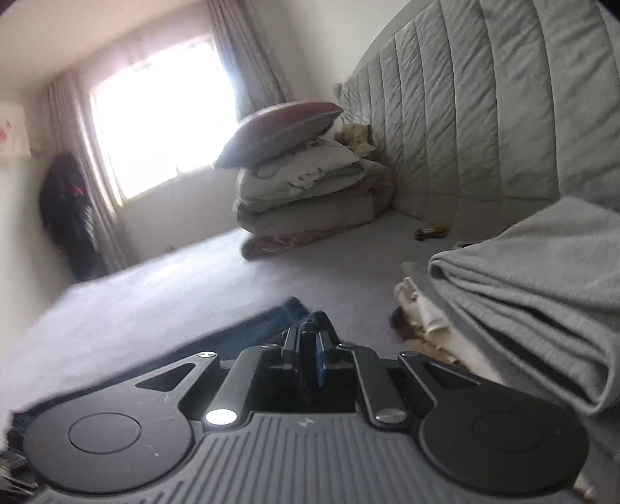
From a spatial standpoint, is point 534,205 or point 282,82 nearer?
point 534,205

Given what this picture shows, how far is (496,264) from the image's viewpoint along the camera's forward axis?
0.614 feet

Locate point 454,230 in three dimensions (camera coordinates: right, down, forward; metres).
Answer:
(0.341, -0.073, 0.598)

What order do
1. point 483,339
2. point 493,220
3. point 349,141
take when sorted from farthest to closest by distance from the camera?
point 349,141
point 493,220
point 483,339

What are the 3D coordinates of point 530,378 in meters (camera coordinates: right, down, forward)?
(0.139, 0.071, 0.127)

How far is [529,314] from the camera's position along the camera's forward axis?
0.136 metres

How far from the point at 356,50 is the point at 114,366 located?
4.772 ft

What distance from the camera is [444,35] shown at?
1.475 feet

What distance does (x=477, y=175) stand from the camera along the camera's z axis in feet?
1.615

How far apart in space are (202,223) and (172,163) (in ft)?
2.141

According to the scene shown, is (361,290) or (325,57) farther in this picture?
(325,57)

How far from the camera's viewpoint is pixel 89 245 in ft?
6.458

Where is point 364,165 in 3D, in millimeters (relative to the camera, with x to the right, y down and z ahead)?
(180, -295, 831)

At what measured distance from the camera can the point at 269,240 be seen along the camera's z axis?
0.908 m

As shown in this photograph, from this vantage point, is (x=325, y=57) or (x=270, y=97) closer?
(x=325, y=57)

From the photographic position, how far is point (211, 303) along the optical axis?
2.235ft

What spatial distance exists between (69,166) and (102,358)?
91.50 inches

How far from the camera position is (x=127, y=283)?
1.218 metres

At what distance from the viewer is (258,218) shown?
86.8 cm

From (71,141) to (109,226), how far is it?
96.1cm

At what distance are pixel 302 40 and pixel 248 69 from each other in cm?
55.2

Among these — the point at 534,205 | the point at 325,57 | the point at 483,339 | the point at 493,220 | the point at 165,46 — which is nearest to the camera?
the point at 483,339

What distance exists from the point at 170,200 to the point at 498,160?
98.91 inches
